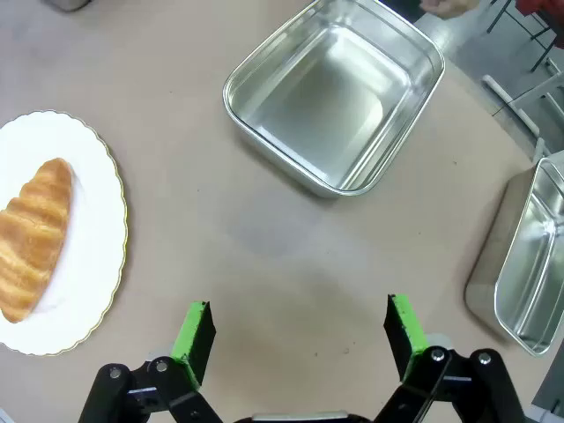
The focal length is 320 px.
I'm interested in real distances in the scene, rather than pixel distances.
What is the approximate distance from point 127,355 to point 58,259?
100 mm

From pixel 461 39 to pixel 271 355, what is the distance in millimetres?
1928

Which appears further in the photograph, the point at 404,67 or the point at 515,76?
the point at 515,76

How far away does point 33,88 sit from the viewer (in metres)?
0.243

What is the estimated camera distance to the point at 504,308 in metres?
0.278

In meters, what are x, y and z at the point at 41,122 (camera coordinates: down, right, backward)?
(-0.090, -0.226, -0.228)

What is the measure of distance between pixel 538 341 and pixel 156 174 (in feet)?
1.350

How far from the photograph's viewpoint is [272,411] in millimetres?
237

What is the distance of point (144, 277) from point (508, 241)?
1.037 ft

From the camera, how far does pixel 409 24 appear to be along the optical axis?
9.54 inches

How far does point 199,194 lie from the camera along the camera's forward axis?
25.3 cm

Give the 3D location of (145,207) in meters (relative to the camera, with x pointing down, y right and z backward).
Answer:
(-0.008, -0.112, -0.246)

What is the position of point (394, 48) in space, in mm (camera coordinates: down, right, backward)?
(-166, 109, -268)

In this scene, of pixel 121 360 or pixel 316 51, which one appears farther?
pixel 316 51

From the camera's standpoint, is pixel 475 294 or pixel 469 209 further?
pixel 469 209

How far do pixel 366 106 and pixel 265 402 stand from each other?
0.279 meters

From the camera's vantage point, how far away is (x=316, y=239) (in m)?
0.260

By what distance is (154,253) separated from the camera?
0.242 metres

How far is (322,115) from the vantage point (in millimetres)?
273

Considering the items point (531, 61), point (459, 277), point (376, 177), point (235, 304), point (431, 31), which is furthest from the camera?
point (531, 61)

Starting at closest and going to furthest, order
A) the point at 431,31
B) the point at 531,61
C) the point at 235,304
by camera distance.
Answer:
1. the point at 235,304
2. the point at 431,31
3. the point at 531,61

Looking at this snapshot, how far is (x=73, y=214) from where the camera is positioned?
0.228 m

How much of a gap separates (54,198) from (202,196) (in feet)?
0.417
